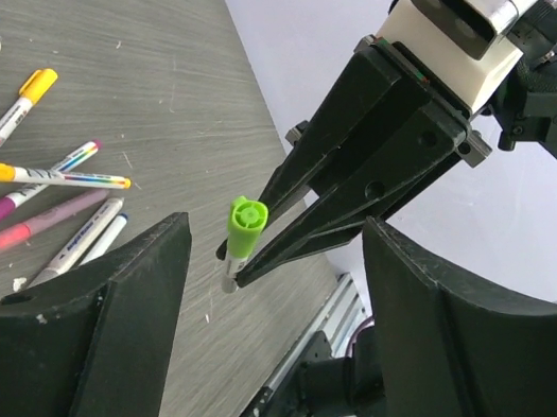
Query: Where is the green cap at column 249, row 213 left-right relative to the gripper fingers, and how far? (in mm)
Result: Left 8 mm.
